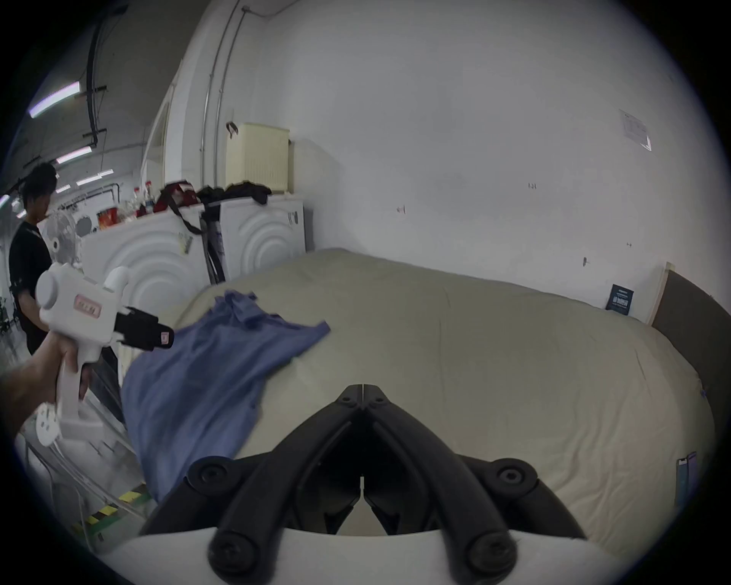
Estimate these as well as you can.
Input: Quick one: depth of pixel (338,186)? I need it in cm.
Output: about 119.2 cm
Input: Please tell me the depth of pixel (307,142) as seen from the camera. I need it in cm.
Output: about 118.3 cm
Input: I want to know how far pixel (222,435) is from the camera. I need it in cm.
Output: about 22.1 cm
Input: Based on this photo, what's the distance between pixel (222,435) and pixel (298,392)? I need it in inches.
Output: about 5.7 in
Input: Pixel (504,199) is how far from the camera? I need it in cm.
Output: about 78.2 cm
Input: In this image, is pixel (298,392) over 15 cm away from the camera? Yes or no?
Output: yes
